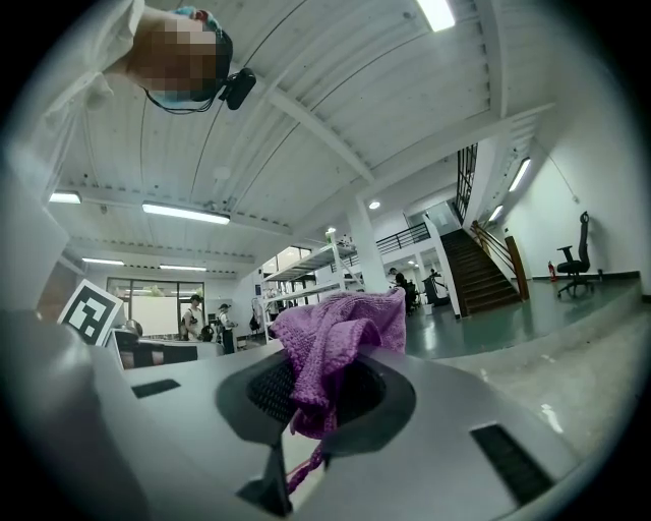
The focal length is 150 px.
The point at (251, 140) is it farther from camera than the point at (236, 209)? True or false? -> false
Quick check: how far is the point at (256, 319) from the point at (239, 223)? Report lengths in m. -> 3.96 metres
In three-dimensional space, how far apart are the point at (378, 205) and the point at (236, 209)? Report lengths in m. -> 6.16 metres
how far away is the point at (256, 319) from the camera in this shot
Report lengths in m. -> 5.08 metres
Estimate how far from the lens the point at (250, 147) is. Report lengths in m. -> 1.33 metres
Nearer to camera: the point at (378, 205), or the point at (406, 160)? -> the point at (406, 160)
